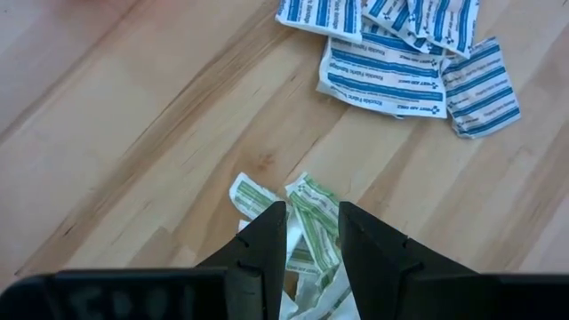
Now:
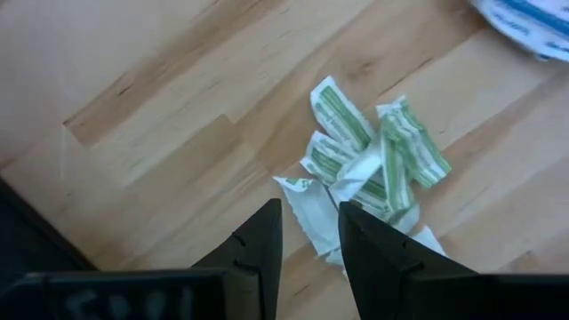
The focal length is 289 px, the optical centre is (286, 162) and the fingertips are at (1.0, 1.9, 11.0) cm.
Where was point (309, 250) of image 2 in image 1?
out of view
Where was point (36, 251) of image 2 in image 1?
out of view
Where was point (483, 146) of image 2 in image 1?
[386, 193]
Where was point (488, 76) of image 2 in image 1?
[367, 139]
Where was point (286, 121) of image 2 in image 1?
[216, 218]
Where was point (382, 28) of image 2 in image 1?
[273, 126]
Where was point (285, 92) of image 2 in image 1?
[208, 194]
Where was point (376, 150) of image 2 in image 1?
[295, 222]
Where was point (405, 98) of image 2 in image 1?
[307, 173]
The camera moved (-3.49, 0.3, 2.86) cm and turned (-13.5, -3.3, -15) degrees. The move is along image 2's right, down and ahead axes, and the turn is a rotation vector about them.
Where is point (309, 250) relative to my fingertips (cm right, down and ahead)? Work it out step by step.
Same point in image 1: out of view, so can't triangulate
Depth ≈ 16.8 cm
Right of the camera = (x - centre x) × depth / focal length = (309 - 286) × 16.8 / 289 = 1.3 cm
Down from the camera = (y - centre y) × depth / focal length = (250 - 162) × 16.8 / 289 = 5.1 cm
Offset = (right, down, depth) - fingertips = (1.3, 5.1, 16.8) - (1.0, 1.9, 11.0) = (0.3, 3.2, 5.8) cm
If I closed now, would that point be between the fingertips? no
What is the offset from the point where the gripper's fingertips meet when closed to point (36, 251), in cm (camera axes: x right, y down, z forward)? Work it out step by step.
Same point in image 1: out of view, so can't triangulate
Depth ≈ 14.7 cm
Right of the camera ≈ -12.9 cm
Down from the camera ≈ 4.6 cm
Offset = (right, down, depth) - fingertips = (-12.9, 4.6, 14.7) - (1.0, 1.9, 11.0) = (-13.9, 2.7, 3.7) cm
If I closed now, would that point be between the fingertips? no
